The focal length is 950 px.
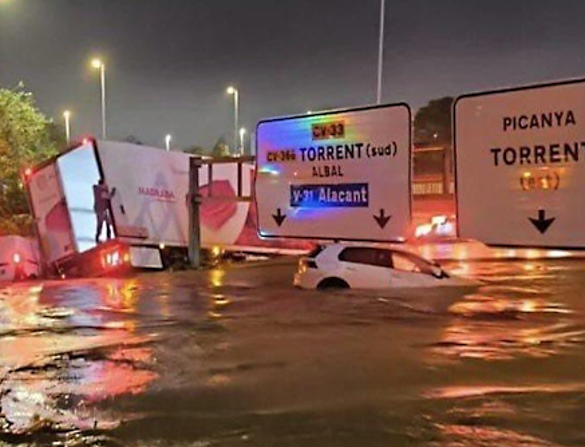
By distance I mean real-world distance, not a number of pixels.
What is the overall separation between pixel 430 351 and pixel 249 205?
45.2 feet

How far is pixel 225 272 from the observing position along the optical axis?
2345 centimetres

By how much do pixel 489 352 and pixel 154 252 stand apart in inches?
524

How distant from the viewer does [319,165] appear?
1295cm

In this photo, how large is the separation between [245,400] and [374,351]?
3.15m

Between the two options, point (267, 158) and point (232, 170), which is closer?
point (267, 158)

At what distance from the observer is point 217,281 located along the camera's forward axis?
2089cm

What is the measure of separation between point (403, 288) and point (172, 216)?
772cm

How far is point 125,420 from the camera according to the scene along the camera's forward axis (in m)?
7.73

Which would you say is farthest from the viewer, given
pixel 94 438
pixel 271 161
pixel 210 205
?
pixel 210 205

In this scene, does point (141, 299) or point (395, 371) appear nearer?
point (395, 371)

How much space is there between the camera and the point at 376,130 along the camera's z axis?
12.1 m

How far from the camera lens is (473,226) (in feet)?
33.0

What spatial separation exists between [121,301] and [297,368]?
754cm

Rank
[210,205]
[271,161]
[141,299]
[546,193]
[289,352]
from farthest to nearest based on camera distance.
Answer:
[210,205] → [141,299] → [271,161] → [289,352] → [546,193]

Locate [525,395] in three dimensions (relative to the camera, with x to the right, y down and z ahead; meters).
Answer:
(2.17, 1.60, 8.82)

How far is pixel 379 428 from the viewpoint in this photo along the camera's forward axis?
7498 mm

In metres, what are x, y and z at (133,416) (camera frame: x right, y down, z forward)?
(-1.34, 1.62, 7.87)

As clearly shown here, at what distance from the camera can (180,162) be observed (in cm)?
2386

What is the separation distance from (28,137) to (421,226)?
32.7m

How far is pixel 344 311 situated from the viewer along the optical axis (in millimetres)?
15224

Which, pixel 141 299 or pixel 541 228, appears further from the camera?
pixel 141 299

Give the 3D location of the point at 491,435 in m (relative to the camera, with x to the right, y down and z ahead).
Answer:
(1.54, 1.64, 7.29)
